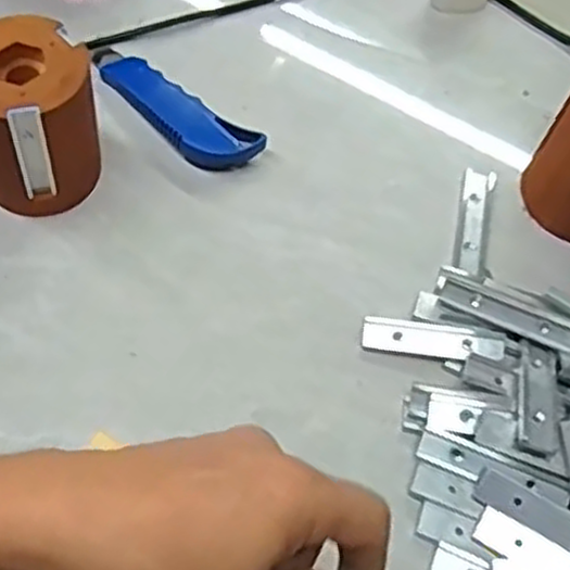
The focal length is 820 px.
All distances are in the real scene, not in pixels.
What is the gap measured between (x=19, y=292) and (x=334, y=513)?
26.7 centimetres

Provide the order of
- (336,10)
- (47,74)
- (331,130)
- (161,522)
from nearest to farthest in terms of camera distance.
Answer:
(161,522) → (47,74) → (331,130) → (336,10)

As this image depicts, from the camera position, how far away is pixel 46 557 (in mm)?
253

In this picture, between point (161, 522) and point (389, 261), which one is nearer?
point (161, 522)

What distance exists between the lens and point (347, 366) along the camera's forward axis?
19.24 inches

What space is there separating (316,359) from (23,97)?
22.6 cm

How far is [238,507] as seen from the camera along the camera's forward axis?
0.27 metres

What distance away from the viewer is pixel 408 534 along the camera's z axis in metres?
0.45

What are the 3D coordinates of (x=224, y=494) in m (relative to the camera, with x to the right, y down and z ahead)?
(-0.021, 0.068, 0.274)

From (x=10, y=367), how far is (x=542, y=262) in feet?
1.09

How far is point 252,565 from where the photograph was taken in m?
0.27

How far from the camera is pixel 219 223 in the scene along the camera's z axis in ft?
1.72

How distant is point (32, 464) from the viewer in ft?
0.91

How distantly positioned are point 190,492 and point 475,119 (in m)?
0.41

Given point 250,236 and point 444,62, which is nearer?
point 250,236

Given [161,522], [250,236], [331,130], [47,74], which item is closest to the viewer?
[161,522]

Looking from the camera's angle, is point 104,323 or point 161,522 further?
point 104,323

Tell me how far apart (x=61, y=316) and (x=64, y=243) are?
0.05 meters

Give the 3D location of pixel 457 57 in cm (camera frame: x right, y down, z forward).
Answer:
(12.9, -17.3, 63.0)

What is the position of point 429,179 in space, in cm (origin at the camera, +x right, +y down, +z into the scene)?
(9.5, -7.1, 56.2)

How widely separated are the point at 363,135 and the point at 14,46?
0.25 m

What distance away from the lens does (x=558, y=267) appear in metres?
0.54

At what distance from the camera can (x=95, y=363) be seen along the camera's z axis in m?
0.47
